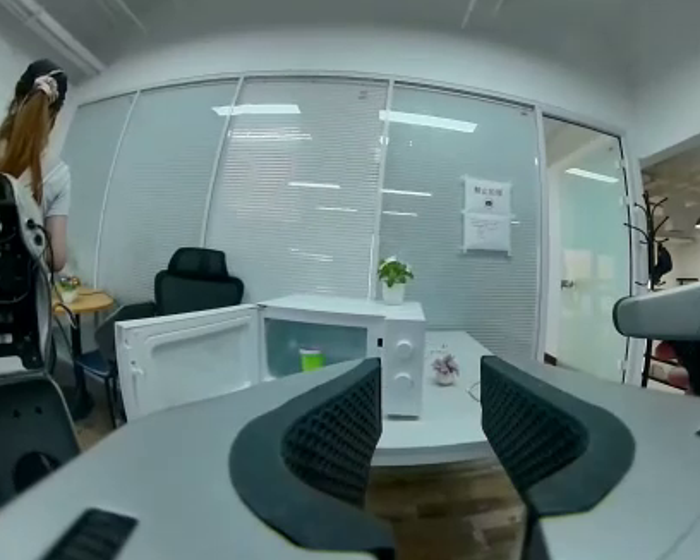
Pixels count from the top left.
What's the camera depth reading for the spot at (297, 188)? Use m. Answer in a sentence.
The camera is separated from the spot at (297, 188) by 1.64 m.
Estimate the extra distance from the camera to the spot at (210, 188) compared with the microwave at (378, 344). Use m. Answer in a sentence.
Subtracting the depth of the microwave at (378, 344) from that of the spot at (210, 188) gives 1.04 m.
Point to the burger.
This photo doesn't show any burger.
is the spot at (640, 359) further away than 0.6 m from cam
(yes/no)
yes
